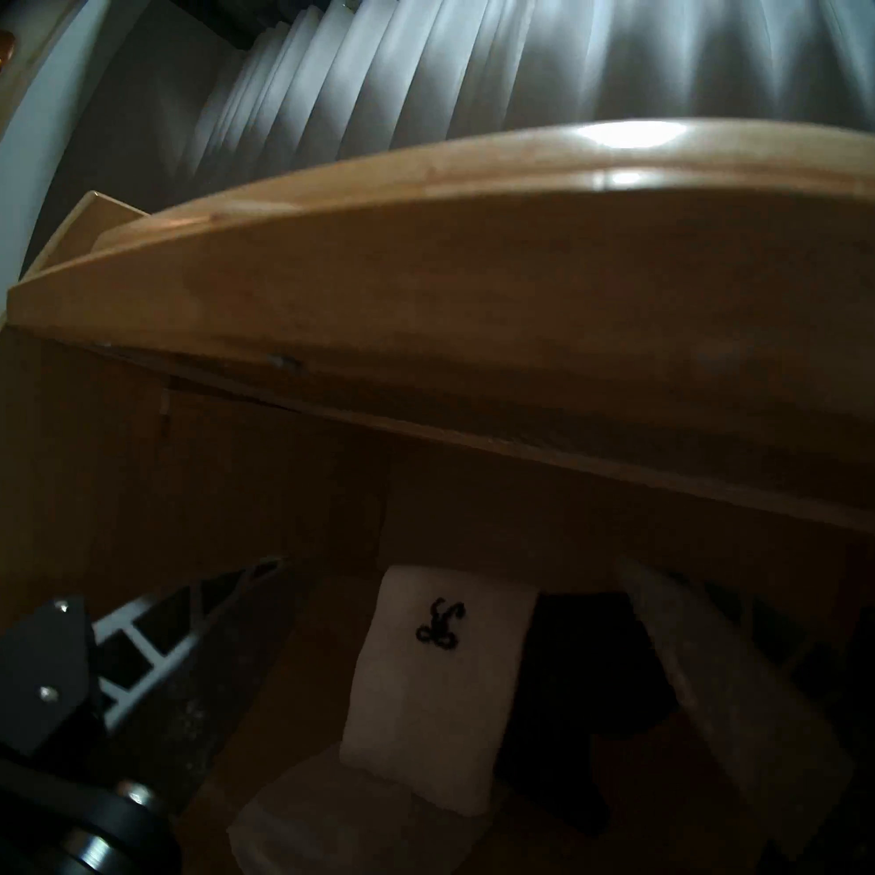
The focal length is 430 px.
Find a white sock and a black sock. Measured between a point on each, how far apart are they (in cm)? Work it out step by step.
White sock: pixel (432, 690), depth ≈ 16.2 cm
Black sock: pixel (580, 674), depth ≈ 16.2 cm
Gap across the image ≈ 5.9 cm
Depth gap = 16.2 - 16.2 = 0.0 cm
Total distance = sqrt(gap across the image^2 + depth gap^2) = sqrt(5.9^2 + 0.0^2) = 5.9 cm
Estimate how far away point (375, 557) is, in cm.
41.2
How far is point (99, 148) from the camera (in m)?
1.500
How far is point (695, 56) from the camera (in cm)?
87.0
